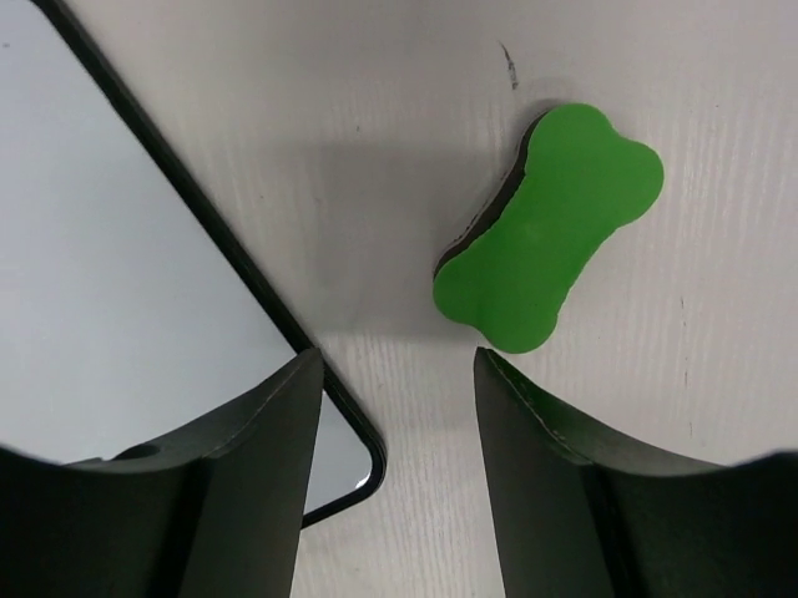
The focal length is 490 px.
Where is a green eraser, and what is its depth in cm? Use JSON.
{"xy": [580, 181], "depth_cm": 13.8}
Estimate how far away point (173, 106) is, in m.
0.150
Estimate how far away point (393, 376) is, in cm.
17.8
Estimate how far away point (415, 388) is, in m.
0.179
